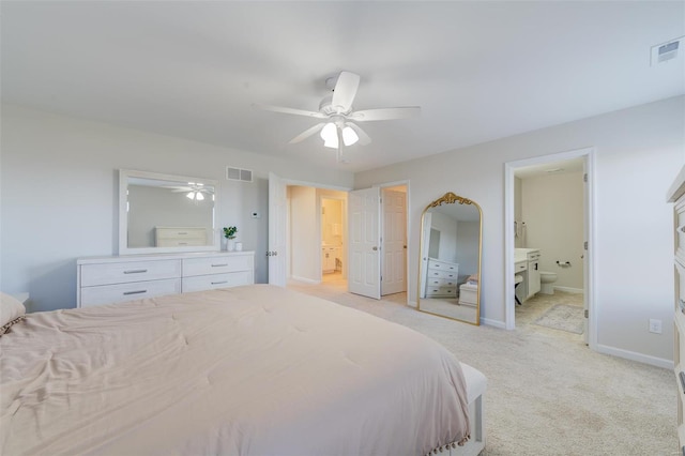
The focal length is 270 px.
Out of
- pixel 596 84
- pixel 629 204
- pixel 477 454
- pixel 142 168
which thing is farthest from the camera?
pixel 142 168

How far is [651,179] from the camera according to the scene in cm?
249

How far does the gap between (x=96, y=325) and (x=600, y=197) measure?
422 cm

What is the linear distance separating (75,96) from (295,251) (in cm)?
503

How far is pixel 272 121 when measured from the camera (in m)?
2.87

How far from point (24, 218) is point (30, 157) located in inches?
23.6

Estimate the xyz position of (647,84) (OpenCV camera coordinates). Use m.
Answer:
(2.48, -1.17, 2.19)

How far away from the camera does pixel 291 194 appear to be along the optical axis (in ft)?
23.1

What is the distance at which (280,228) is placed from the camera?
13.1 feet

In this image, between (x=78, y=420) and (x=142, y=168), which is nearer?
(x=78, y=420)

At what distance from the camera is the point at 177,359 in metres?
1.07

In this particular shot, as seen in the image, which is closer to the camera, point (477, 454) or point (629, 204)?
point (477, 454)

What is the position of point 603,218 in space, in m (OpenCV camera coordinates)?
(2.63, -0.09, 2.71)

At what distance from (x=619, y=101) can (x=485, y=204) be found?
1557 mm

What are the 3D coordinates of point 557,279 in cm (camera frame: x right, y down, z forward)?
(431, 104, 540)

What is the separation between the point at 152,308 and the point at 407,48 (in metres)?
2.35

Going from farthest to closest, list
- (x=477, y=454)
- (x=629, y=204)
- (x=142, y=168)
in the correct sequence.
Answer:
(x=142, y=168) → (x=629, y=204) → (x=477, y=454)

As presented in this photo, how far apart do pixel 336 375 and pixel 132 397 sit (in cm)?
63

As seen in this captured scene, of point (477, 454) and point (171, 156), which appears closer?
point (477, 454)

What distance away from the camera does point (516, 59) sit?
73.3 inches

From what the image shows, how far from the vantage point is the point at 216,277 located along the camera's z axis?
3.30m

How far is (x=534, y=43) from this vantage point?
1709 millimetres

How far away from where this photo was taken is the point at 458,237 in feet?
12.8
